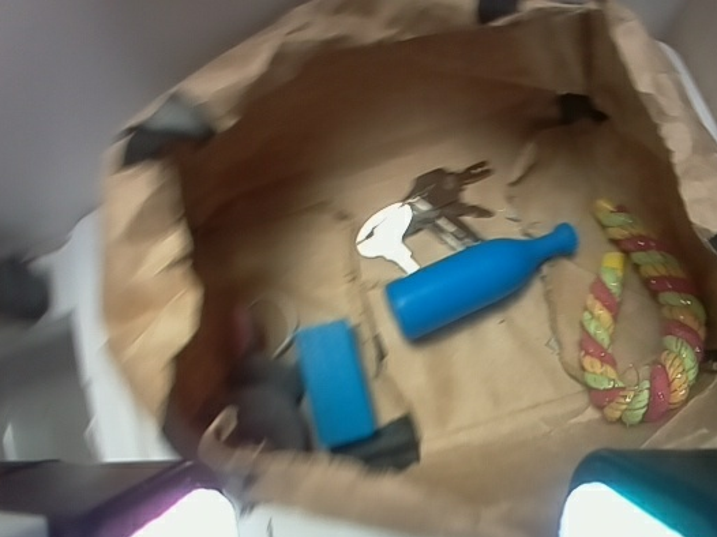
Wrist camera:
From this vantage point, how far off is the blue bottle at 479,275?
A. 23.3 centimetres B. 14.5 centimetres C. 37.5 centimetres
A
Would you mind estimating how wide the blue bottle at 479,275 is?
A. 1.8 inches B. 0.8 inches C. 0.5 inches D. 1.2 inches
D
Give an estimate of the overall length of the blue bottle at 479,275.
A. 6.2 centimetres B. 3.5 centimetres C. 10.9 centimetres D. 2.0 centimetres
C
